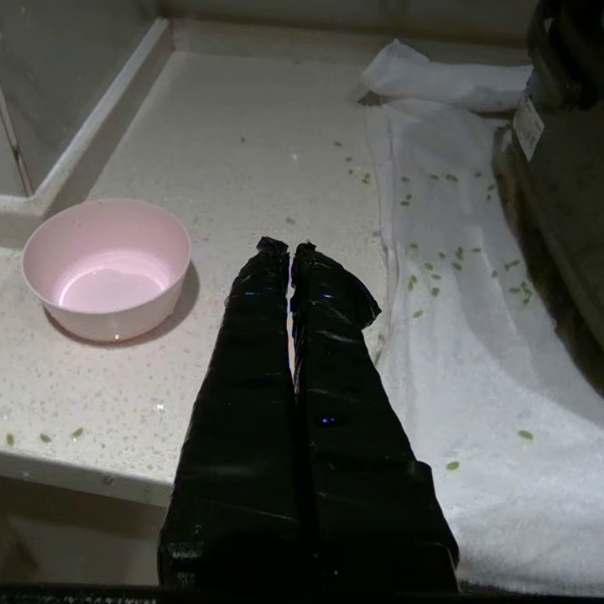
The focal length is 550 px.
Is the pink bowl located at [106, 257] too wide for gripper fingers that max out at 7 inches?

No.

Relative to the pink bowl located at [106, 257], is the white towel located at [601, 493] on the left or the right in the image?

Right.

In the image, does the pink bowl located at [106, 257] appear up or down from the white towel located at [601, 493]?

Up.

